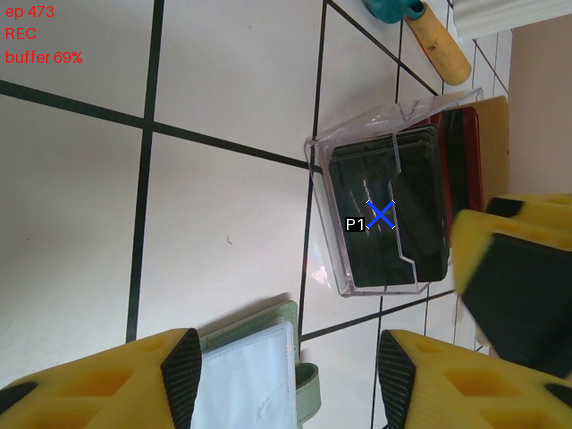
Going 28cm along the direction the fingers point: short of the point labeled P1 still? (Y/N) N.
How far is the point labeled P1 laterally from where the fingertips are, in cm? Right: 5.5cm.
